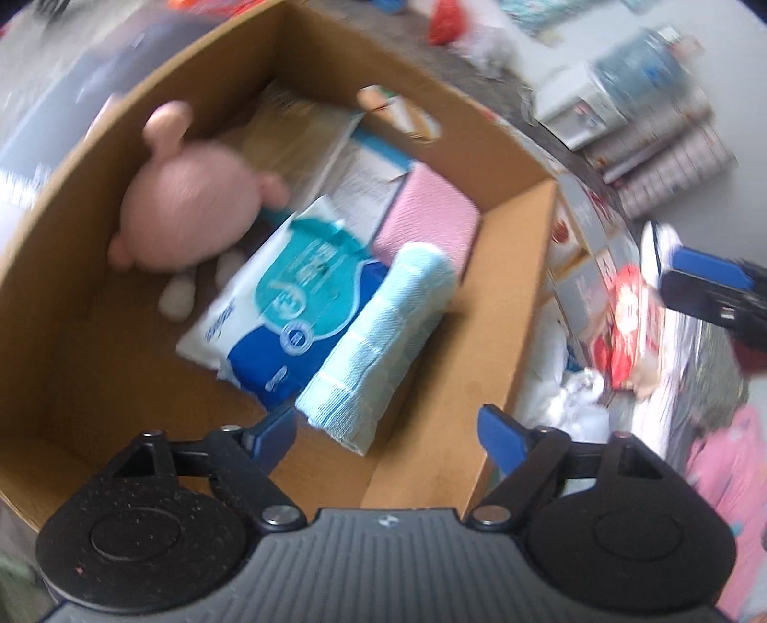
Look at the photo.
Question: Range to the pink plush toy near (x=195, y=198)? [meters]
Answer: Approx. 0.16 m.

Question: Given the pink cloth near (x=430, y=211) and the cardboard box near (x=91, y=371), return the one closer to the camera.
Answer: The cardboard box.

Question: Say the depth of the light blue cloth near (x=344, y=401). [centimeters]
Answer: Approx. 20 cm.

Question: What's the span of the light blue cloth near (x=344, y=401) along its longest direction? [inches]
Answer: Approx. 5 in.

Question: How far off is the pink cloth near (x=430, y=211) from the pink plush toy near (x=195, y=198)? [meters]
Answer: Approx. 0.19 m.

